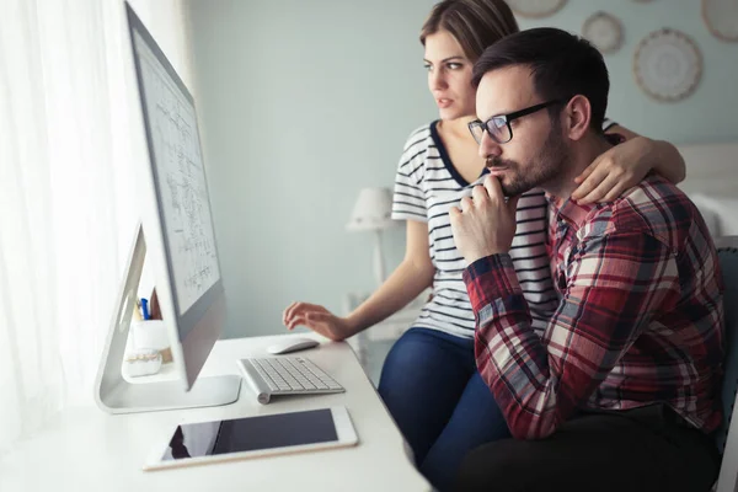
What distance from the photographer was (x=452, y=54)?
4.81 ft

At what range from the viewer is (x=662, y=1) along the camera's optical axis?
3408 millimetres

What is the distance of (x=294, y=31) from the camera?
3.19m

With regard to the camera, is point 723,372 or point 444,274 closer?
point 723,372

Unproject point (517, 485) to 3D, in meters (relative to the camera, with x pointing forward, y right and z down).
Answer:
(0.88, 0.20, 0.33)

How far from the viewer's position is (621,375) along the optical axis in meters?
1.02

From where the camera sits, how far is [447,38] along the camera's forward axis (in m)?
1.47

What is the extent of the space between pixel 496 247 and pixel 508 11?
0.71 metres

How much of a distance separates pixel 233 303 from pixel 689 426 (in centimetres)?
252

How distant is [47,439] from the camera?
0.87m

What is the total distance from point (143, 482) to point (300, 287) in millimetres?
2612

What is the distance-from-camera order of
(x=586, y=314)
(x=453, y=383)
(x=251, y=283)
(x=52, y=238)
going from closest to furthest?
(x=586, y=314)
(x=52, y=238)
(x=453, y=383)
(x=251, y=283)

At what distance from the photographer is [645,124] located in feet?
11.4

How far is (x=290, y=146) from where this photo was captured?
3.22 m

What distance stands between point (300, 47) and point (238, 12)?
344mm

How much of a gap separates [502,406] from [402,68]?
2.61 meters

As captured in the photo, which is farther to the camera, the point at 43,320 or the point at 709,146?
the point at 709,146

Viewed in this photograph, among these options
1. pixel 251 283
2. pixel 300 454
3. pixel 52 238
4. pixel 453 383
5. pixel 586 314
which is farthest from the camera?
pixel 251 283

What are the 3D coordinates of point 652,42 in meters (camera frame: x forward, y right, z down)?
(3.40, 1.52, -1.09)

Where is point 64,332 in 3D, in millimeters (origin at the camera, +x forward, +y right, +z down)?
(1167, -558, 159)

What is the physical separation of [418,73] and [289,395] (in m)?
2.62

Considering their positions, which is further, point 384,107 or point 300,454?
point 384,107

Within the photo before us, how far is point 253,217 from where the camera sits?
3.21 meters
